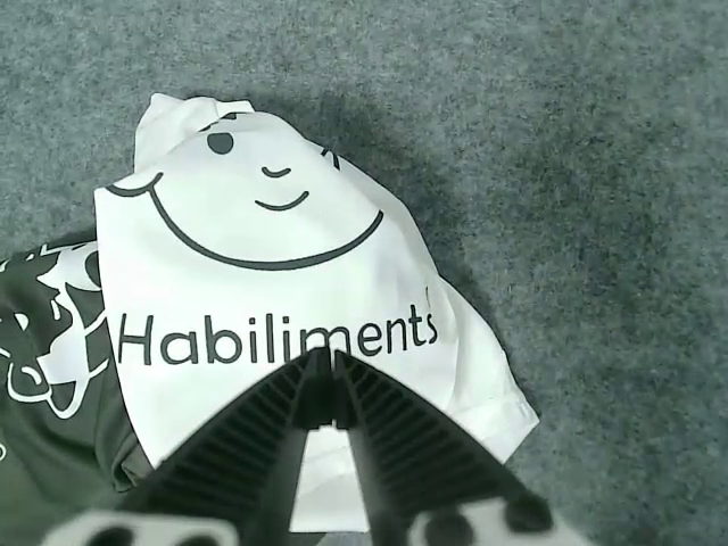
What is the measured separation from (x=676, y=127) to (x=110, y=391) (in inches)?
12.20

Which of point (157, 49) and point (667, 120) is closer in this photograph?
point (667, 120)

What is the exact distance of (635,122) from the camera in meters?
0.275

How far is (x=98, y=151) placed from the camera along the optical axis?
307 mm

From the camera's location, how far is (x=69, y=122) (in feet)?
1.017

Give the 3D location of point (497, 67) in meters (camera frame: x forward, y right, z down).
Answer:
(0.284, 0.075, -0.114)

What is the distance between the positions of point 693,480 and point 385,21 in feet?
0.972

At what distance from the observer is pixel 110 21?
31.0 cm

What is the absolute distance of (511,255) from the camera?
0.279 meters

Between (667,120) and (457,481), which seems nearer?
(457,481)

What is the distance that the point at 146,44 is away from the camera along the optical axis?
307 mm

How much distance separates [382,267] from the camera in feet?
0.676

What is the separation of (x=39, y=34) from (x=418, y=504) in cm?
36.3

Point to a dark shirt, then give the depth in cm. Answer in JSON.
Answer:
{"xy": [46, 341], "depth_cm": 24.9}

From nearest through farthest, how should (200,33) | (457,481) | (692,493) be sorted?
(457,481)
(692,493)
(200,33)

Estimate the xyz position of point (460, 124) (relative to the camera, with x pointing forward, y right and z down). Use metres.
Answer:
(0.285, 0.054, -0.083)

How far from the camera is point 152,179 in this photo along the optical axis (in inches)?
7.24

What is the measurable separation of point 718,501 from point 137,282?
29.8cm
